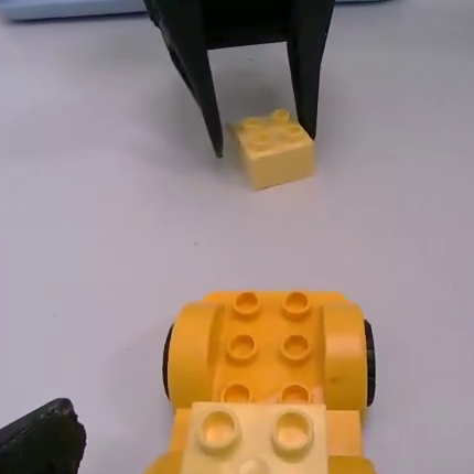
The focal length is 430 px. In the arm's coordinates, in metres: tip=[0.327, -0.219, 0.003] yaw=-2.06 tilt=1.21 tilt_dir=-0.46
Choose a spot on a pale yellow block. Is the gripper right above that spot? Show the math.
Pale yellow block: at (254, 469)
Spot straight below the gripper: (285, 425)
Offset right in the picture ≈ -0.006 m
Offset up in the picture ≈ -0.009 m
Picture right, in the arm's axes = (cos(yaw), sin(yaw)) = (cos(-2.06), sin(-2.06)) = (-0.470, -0.883)
Picture up, in the arm's axes = (-sin(yaw), cos(yaw)) = (0.883, -0.470)
Move = offset right × picture right + offset up × picture up = -0.006 × (-0.470, -0.883) + (-0.009) × (0.883, -0.470) = (-0.005, 0.010) m
New position = tip + move = (0.327, -0.219) + (-0.005, 0.010) = (0.322, -0.209) m
Length of the move = √((-0.005)² + 0.010²) = 0.011 m
Lined up (within 0.02 m)? 0.011 < 0.02, so yes
